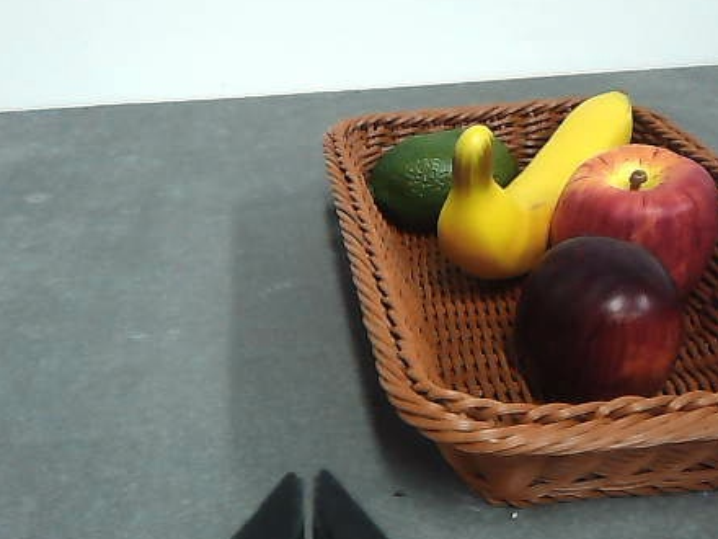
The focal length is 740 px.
What's the z-distance of the plum at (602, 317) from the camera?

0.269 m

Of the brown wicker basket at (591, 435) and the spot at pixel (186, 376), which lies nearer to the camera?

The brown wicker basket at (591, 435)

Checking: how far is the green avocado at (426, 175) from my camera right now?

0.412 m

Tell me: the red apple at (638, 209) or the spot at pixel (562, 335), which is nearer the camera?

The spot at pixel (562, 335)

